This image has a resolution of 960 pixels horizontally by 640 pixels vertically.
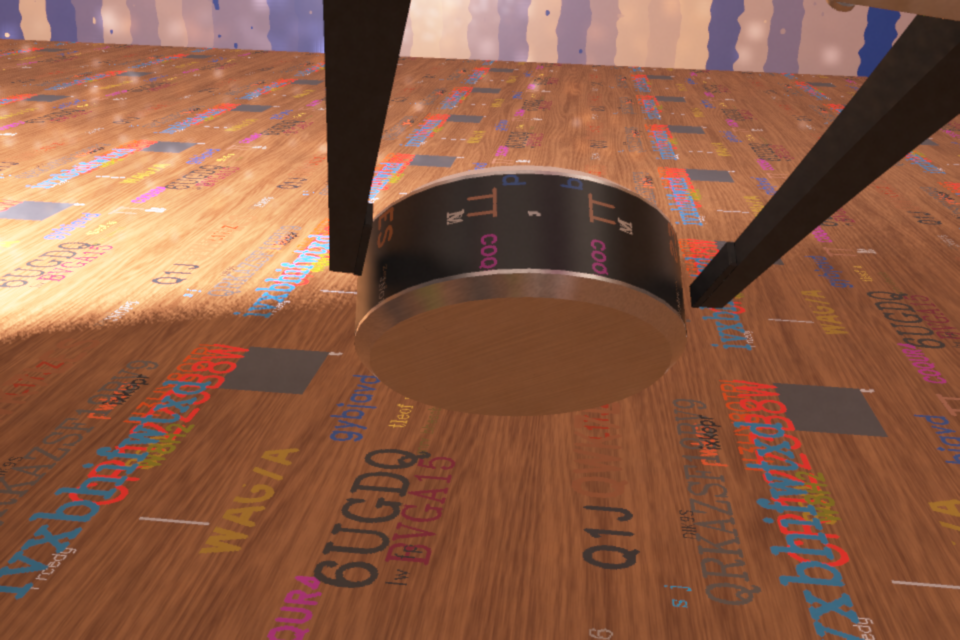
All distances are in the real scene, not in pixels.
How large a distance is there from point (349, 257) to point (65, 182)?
91.2 cm

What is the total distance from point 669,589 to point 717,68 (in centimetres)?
200.9

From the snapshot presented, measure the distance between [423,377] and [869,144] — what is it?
0.126 metres

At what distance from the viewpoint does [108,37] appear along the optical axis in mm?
2377

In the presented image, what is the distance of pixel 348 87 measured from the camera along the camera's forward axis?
0.183 metres

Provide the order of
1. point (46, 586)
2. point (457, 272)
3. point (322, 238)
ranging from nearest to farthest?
point (457, 272) < point (46, 586) < point (322, 238)

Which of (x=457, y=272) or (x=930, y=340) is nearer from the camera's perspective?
(x=457, y=272)

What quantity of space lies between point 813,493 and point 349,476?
0.732ft

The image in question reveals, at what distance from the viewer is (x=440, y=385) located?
277mm

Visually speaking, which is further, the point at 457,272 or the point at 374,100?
the point at 457,272

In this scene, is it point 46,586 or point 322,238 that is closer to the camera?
point 46,586

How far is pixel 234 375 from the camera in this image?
23.86 inches

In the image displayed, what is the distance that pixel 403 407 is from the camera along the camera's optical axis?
57.2 centimetres

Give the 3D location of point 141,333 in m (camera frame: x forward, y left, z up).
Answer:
(0.665, 0.218, -0.009)

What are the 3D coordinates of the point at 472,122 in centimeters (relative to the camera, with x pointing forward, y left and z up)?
(149.3, 1.1, 28.6)

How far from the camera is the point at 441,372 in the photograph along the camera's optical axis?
0.269m

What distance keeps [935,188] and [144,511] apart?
3.271 feet

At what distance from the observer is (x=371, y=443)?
1.738 ft

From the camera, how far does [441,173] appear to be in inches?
45.50

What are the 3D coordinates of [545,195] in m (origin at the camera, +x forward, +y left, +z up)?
(0.237, -0.015, 0.029)

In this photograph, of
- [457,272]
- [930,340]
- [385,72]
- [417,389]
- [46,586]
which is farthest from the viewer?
[930,340]

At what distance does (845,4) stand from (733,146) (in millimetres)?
1271

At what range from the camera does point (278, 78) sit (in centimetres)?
188.8
